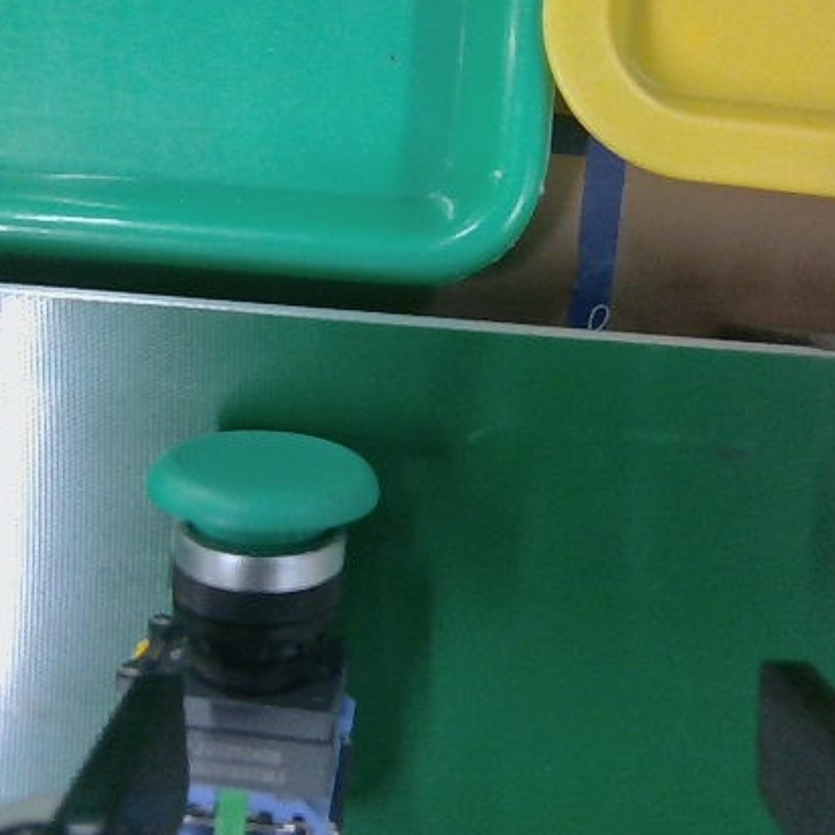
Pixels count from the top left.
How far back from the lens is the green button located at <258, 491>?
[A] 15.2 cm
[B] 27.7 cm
A
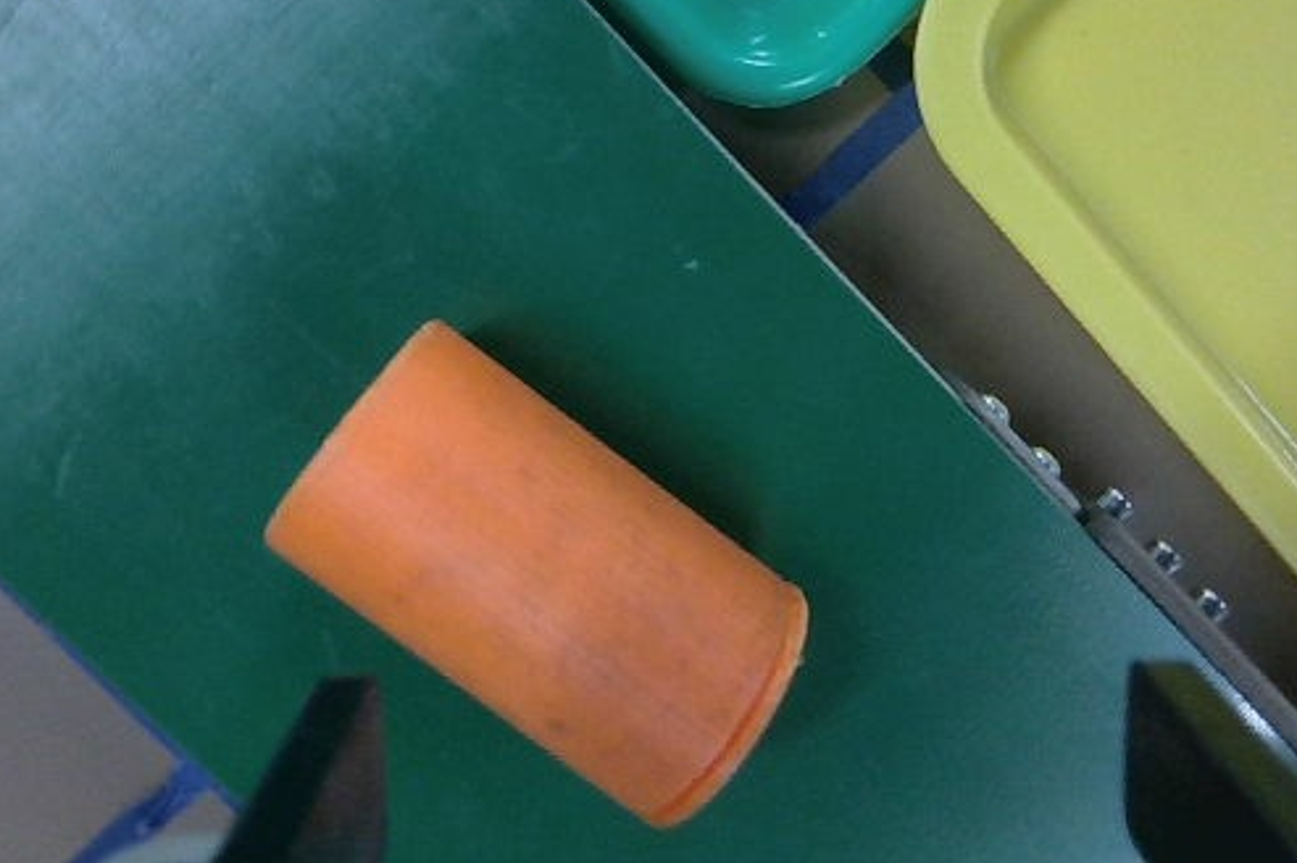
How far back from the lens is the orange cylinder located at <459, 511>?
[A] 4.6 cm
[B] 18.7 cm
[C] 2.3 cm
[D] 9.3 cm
B
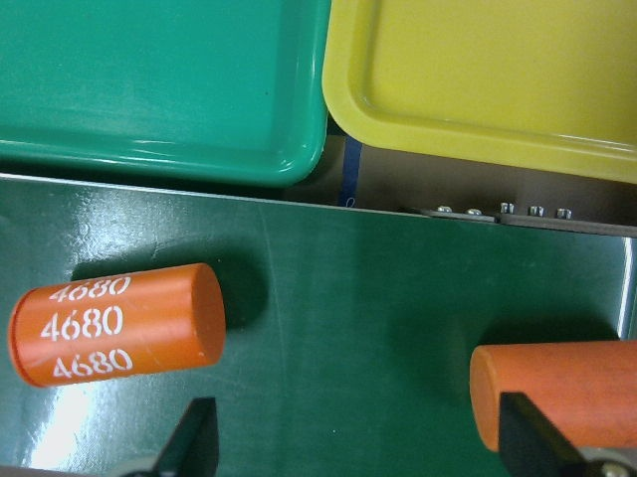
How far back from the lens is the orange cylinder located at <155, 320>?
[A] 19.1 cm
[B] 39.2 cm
A
